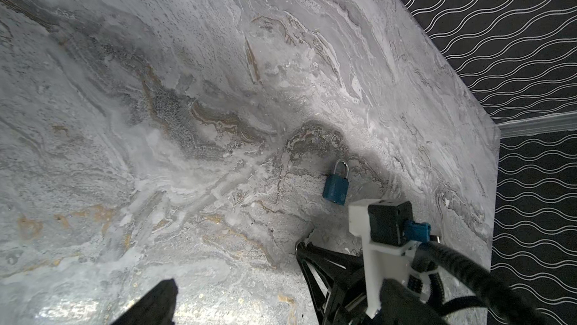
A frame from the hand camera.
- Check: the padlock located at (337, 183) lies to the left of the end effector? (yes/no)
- no
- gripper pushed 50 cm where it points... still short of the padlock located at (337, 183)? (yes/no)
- no
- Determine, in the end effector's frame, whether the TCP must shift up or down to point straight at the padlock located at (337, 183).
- down
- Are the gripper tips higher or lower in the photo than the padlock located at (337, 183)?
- lower
